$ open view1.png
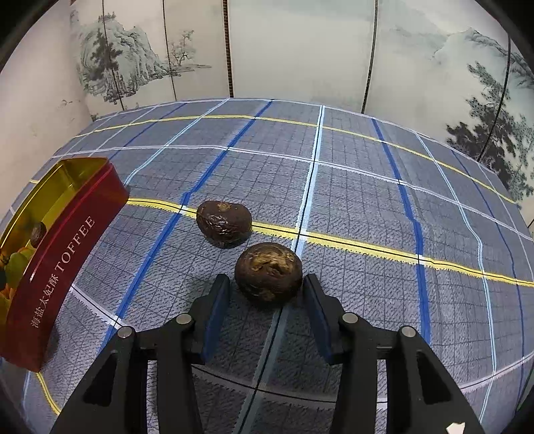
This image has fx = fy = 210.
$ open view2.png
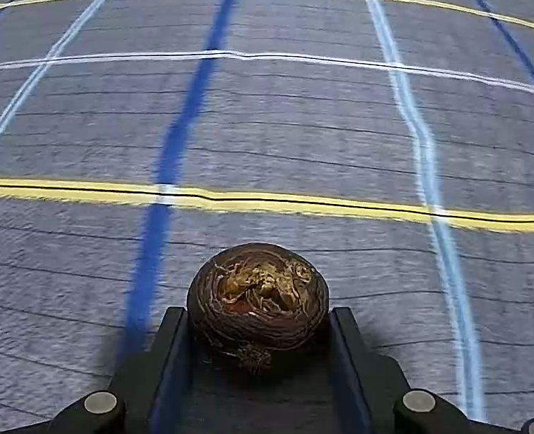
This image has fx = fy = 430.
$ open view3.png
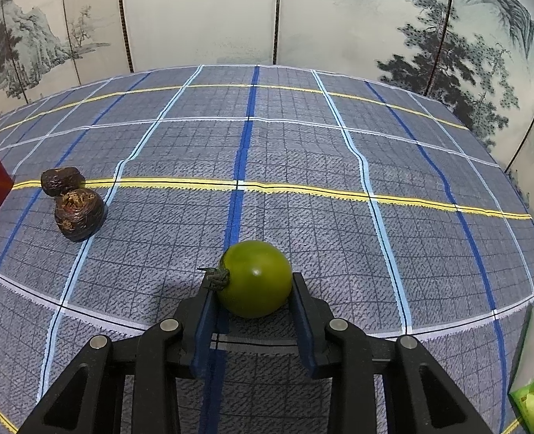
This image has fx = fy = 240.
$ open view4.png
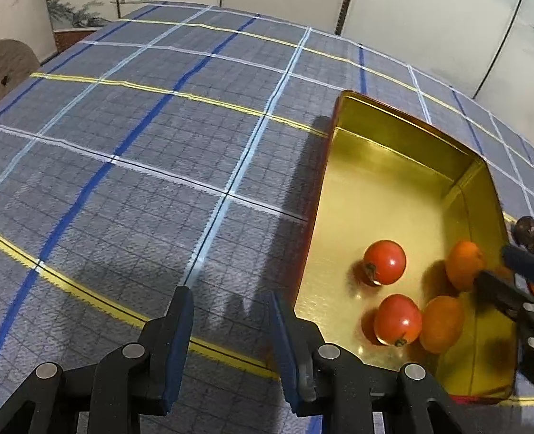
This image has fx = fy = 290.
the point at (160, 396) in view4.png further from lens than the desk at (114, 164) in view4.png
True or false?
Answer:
False
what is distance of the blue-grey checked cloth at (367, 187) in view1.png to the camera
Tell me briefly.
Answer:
Looks like 0.188 meters.
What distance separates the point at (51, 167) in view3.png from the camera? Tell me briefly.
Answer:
0.183 meters or so.
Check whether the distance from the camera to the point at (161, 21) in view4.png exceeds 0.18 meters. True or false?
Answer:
True
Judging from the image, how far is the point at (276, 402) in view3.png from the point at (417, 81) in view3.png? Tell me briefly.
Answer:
Around 0.819 meters, point to point.
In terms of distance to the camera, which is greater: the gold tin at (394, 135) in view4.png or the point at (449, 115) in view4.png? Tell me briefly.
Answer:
Probably the point at (449, 115) in view4.png.
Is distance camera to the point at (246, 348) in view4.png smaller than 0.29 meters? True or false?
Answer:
True
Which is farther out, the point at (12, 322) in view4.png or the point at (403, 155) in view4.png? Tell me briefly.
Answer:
The farther one is the point at (403, 155) in view4.png.
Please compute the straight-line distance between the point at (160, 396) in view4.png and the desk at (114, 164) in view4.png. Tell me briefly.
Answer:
The distance is about 0.205 meters.
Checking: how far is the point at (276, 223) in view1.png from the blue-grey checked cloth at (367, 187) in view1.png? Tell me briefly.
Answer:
I'd say 0.107 meters.
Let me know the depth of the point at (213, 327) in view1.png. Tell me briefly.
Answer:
Roughly 0.076 meters from the viewpoint.
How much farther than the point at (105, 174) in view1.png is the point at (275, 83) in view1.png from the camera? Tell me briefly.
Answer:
Roughly 0.459 meters farther from the camera.
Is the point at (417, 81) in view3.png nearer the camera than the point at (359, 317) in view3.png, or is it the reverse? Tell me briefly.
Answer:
The point at (359, 317) in view3.png is nearer.
